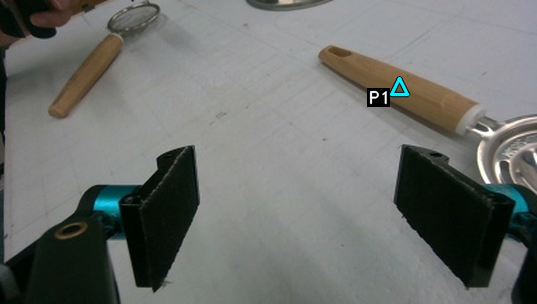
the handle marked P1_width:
2 cm
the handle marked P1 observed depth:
17 cm
